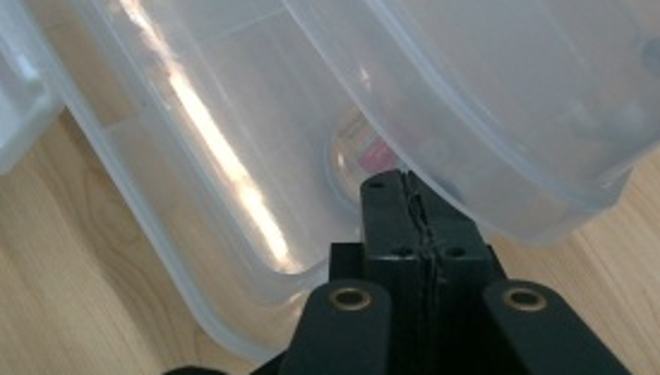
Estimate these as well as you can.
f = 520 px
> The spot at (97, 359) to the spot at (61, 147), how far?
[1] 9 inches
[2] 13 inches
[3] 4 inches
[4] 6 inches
[3]
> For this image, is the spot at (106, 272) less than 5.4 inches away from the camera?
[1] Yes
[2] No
[2]
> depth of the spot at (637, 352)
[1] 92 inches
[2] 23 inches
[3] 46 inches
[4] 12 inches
[4]
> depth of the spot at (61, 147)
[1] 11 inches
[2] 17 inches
[1]
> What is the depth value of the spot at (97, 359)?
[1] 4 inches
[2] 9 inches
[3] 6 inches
[2]
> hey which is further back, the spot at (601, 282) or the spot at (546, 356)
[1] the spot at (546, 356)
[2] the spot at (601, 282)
[2]
